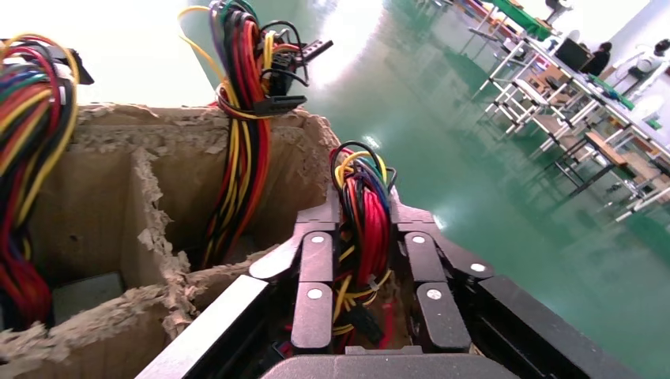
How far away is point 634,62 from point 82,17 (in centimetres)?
731.2

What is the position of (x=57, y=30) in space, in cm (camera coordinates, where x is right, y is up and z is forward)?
(-42.0, 24.5, 51.2)

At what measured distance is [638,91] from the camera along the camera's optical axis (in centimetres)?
552.8

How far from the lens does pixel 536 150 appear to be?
3.692 meters

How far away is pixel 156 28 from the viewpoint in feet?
2.095

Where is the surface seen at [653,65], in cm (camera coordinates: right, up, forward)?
(490.2, 197.6, 529.7)

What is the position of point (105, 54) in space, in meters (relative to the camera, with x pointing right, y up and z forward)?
(-0.361, 0.216, 0.531)

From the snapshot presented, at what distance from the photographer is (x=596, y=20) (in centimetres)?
659.1

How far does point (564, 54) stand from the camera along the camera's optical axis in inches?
138.36

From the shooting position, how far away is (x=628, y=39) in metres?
6.501

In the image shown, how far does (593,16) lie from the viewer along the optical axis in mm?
6590

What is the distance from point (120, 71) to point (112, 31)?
104 millimetres

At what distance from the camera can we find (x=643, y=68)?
5.366 m
